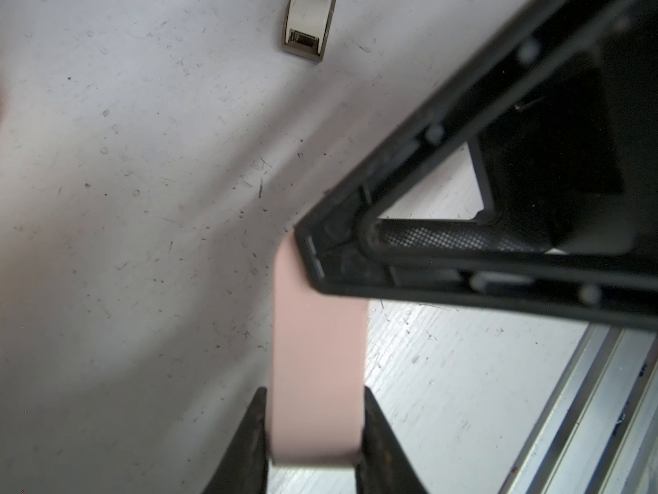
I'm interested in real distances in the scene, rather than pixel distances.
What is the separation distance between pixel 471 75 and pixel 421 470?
0.179m

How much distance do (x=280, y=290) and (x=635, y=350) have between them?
261 millimetres

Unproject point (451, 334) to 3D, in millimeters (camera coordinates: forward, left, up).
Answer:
(175, -73, -48)

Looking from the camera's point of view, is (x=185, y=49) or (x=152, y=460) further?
(x=185, y=49)

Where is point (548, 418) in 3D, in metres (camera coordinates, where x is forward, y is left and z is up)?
(0.180, -0.130, -0.096)

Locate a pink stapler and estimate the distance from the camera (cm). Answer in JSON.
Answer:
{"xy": [318, 364], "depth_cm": 6.5}

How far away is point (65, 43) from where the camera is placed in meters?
0.151

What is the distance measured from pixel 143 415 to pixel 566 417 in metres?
0.239

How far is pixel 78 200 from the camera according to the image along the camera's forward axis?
0.460 feet

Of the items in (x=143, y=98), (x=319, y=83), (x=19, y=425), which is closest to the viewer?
(x=19, y=425)

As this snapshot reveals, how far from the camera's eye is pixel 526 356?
0.184 m

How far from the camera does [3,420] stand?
0.394 ft

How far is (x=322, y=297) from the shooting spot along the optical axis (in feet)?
0.206

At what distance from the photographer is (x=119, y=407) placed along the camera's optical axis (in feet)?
0.429

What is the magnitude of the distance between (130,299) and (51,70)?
131 millimetres

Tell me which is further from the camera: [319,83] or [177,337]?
[319,83]

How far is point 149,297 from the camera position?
141mm

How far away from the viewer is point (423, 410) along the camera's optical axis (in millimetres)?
164
